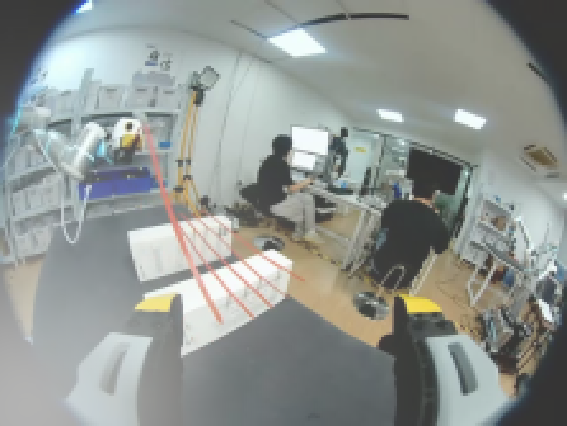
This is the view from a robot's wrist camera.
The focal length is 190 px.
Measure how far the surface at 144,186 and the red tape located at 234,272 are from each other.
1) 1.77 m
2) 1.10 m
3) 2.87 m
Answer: 1
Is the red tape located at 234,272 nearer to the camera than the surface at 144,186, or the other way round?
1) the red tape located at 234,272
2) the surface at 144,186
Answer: 1
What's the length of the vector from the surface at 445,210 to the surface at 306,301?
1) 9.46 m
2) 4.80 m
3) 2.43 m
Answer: 2
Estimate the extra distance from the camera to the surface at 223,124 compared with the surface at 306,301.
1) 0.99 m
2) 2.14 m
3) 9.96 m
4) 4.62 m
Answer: 1
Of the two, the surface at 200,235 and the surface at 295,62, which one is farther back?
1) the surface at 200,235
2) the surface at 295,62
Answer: 2
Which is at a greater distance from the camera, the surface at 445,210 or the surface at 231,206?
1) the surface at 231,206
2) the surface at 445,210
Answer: 2
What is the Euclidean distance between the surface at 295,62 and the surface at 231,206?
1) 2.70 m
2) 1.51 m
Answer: 1
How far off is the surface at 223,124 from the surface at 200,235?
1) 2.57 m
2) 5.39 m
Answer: 1
